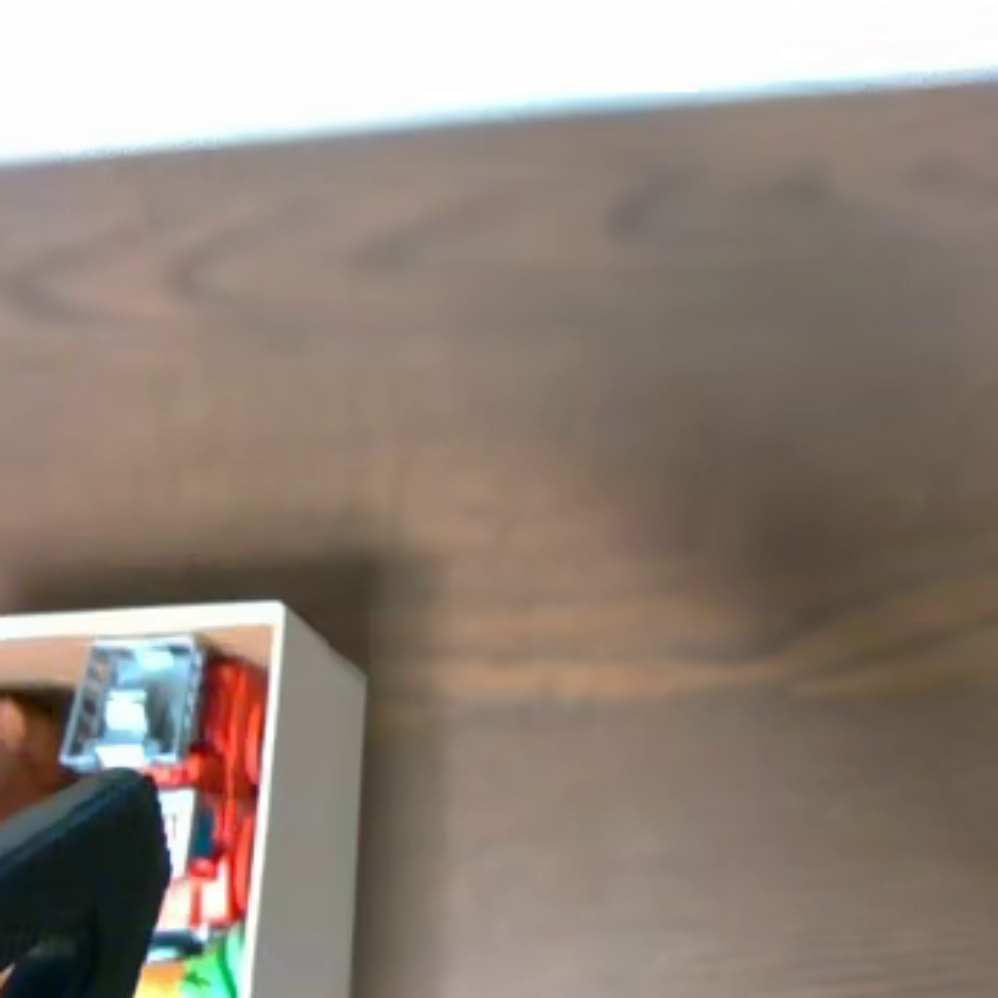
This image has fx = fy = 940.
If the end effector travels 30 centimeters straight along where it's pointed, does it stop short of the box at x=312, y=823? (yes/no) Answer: no
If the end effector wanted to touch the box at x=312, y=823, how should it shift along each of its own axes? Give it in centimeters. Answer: left by 9.8 centimeters, down by 15.5 centimeters and forward by 17.2 centimeters
